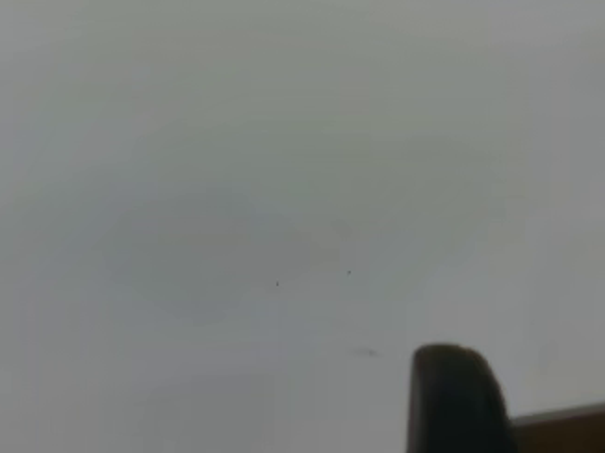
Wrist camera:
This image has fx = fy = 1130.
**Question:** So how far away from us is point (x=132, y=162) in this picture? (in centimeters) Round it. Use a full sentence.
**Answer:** In this image, the depth of point (x=132, y=162) is roughly 51 cm.

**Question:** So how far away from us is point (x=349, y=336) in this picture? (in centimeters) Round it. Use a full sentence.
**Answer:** In this image, the depth of point (x=349, y=336) is roughly 49 cm.

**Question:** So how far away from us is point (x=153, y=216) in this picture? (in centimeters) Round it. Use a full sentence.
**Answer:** In this image, the depth of point (x=153, y=216) is roughly 50 cm.

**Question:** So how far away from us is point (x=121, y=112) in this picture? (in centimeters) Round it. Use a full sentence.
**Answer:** In this image, the depth of point (x=121, y=112) is roughly 52 cm.

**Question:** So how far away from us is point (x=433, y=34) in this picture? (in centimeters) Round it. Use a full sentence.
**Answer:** In this image, the depth of point (x=433, y=34) is roughly 54 cm.

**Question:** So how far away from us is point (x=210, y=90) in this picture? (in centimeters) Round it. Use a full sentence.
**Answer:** In this image, the depth of point (x=210, y=90) is roughly 53 cm.

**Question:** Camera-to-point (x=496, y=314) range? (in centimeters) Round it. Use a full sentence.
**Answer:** The depth of point (x=496, y=314) is 49 cm.

